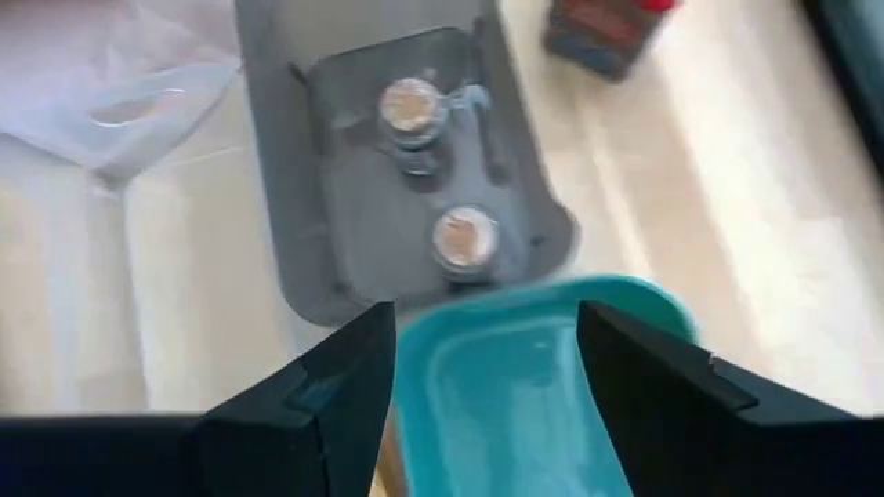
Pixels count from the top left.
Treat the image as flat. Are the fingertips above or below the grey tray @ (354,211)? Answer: below
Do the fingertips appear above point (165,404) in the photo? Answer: yes
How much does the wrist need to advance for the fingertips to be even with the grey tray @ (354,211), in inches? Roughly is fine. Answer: 7 inches
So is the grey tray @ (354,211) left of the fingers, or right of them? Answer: left
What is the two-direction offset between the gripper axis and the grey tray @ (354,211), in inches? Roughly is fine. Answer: left 3 inches and down 1 inch
